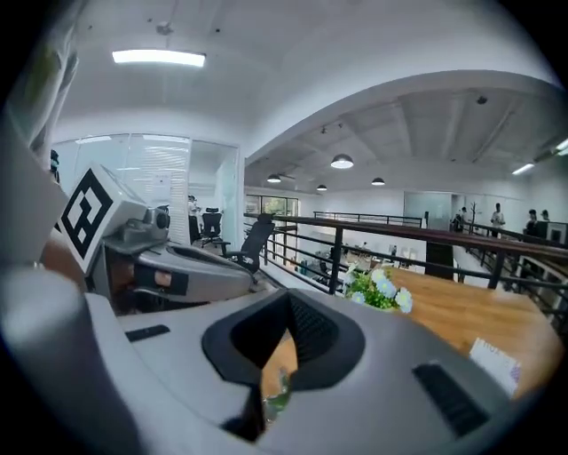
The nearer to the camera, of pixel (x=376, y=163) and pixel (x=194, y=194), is pixel (x=194, y=194).
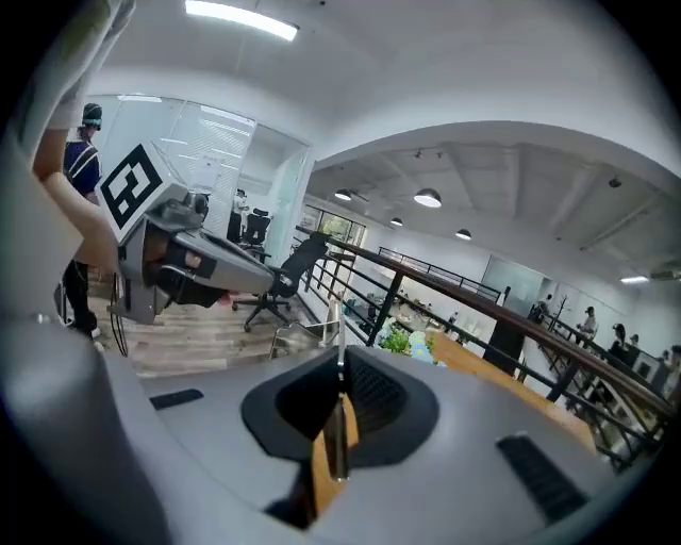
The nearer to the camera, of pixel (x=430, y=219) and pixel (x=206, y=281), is pixel (x=206, y=281).
